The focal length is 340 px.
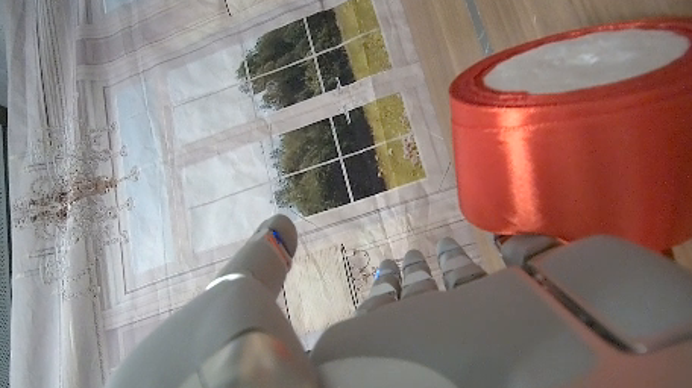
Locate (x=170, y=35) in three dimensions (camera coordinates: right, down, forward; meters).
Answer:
(-0.354, -0.292, 0.695)

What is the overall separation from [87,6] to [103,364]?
68.7 centimetres

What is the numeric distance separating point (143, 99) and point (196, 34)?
158mm

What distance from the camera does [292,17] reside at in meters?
0.653

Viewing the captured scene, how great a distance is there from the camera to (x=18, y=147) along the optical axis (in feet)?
2.233

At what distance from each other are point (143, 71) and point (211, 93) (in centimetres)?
16.6

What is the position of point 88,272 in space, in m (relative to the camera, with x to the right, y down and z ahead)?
(-0.461, 0.129, 0.596)

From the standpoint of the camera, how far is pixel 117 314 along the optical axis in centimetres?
58.0

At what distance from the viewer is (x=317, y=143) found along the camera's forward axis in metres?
0.588

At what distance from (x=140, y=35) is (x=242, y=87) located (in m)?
0.268

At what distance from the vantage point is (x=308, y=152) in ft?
1.926

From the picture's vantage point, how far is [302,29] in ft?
2.112

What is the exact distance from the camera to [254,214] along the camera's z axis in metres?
0.575

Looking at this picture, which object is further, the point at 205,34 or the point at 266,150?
the point at 205,34

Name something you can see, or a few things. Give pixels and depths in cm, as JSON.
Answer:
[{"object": "red ribbon roll", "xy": [612, 129], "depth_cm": 9.3}]

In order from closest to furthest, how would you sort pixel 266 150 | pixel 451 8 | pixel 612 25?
pixel 612 25
pixel 451 8
pixel 266 150

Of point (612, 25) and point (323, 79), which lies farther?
point (323, 79)

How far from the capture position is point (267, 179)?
23.08 inches
